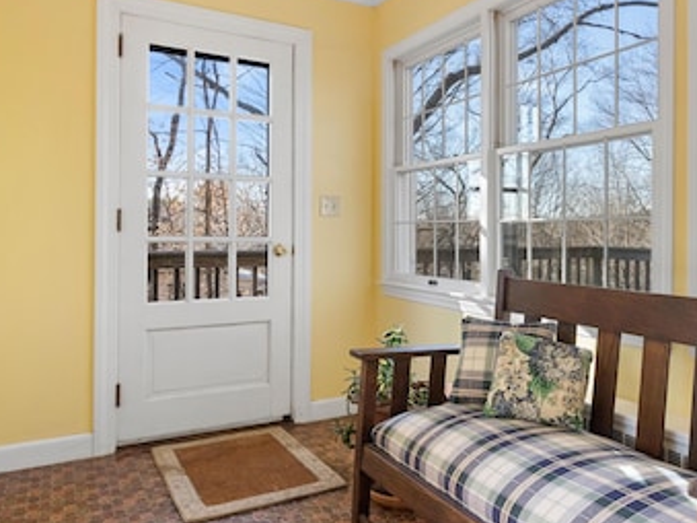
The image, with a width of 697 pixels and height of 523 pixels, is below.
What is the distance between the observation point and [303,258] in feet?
12.4

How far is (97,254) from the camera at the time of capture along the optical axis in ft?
11.2

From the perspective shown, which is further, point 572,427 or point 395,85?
point 395,85

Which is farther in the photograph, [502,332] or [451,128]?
[451,128]

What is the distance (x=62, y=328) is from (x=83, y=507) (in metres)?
0.94

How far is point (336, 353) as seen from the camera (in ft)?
12.8

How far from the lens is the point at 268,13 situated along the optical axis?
3.70 m

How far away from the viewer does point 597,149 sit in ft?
7.62

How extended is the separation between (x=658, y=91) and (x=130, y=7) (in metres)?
2.70

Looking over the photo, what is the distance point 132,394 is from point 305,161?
1.56 m

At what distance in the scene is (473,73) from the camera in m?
3.15

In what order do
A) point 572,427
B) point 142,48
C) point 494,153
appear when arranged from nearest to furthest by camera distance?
1. point 572,427
2. point 494,153
3. point 142,48

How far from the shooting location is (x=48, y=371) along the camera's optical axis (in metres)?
3.37

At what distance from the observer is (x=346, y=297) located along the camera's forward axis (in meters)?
3.94

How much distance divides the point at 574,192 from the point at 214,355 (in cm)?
221

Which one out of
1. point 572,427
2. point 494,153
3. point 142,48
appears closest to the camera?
point 572,427

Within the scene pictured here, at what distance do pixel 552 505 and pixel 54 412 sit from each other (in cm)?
274

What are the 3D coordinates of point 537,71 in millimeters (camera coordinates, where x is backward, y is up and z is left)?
(-2660, 857, -851)

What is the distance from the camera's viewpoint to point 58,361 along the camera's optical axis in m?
3.38

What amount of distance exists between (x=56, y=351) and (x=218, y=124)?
1.41m

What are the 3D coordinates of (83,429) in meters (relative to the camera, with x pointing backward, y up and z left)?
(-3.43, -0.83, 1.28)

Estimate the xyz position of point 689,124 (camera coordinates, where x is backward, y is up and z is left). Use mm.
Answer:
(-1858, 451, -1117)

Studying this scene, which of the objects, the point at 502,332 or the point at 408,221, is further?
the point at 408,221
